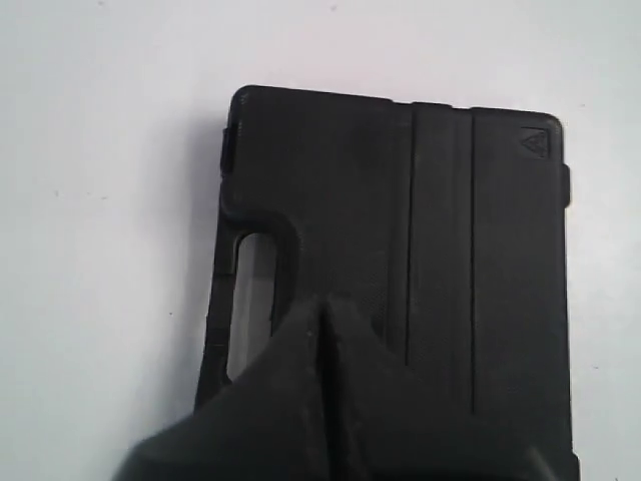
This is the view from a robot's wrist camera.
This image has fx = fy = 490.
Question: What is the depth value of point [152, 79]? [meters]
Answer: ~0.347 meters

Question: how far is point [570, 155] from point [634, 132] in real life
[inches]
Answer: ~2.3 inches

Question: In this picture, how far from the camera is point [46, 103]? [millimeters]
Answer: ~336 millimeters

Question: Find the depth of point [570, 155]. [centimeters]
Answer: ~37.3 centimeters

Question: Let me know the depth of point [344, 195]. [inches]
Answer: ~11.4 inches

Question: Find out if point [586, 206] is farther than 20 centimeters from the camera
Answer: yes

